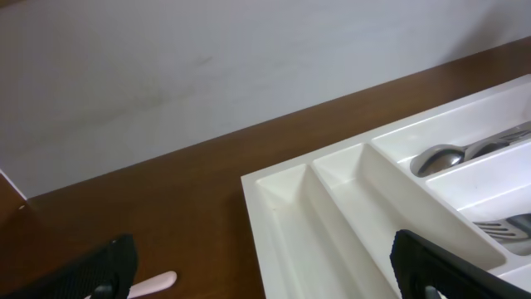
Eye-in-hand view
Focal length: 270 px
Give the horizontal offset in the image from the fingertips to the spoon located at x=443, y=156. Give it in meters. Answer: Estimate: 0.227m to the right.
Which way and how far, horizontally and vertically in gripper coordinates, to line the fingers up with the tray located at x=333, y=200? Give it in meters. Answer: Move the gripper 0.074m to the right and 0.109m down.
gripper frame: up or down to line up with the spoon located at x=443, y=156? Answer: You'd move down.
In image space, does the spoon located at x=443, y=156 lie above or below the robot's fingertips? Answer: The spoon located at x=443, y=156 appears above the robot's fingertips in the image.
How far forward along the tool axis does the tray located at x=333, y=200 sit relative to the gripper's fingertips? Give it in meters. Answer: Looks like 0.173m.
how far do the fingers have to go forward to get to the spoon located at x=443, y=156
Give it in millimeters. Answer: Something like 235mm.
